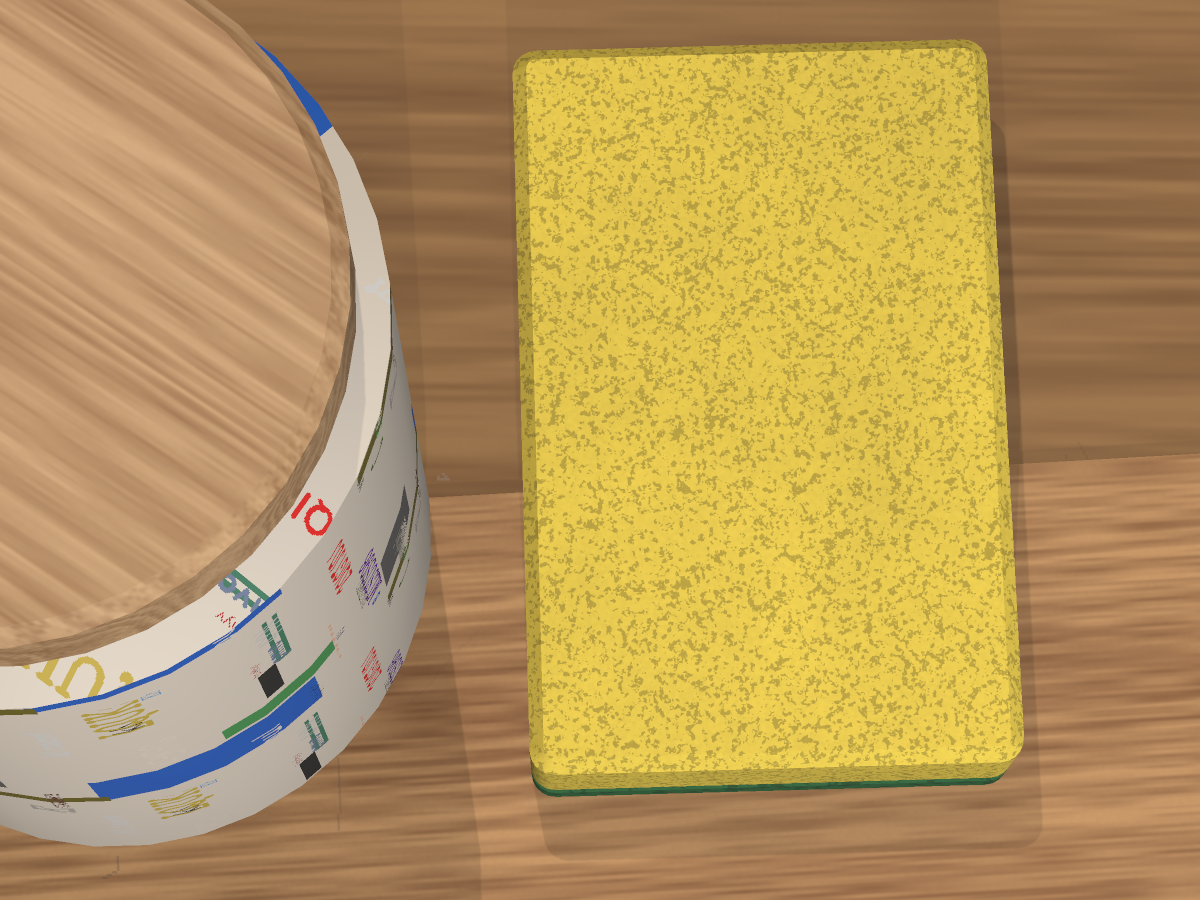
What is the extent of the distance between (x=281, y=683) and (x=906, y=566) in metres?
0.102

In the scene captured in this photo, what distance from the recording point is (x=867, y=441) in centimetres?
54.4

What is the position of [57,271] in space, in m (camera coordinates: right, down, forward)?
(-0.060, -0.020, 0.424)

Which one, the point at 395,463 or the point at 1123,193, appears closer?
the point at 395,463

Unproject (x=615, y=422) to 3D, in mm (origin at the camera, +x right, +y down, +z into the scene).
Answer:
(2, -4, 544)

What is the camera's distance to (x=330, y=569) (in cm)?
45.5

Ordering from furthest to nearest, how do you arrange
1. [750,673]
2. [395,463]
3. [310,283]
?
[750,673], [395,463], [310,283]

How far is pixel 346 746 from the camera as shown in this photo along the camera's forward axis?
55.8cm

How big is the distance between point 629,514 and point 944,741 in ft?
0.178

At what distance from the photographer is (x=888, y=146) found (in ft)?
1.817

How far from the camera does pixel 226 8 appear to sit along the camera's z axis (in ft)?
1.921

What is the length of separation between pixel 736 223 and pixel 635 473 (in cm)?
4.0

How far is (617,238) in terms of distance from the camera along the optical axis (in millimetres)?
551

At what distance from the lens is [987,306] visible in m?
0.548

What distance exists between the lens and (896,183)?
21.76 inches

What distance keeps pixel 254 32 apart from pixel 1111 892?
0.182 metres

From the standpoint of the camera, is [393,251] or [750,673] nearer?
[750,673]
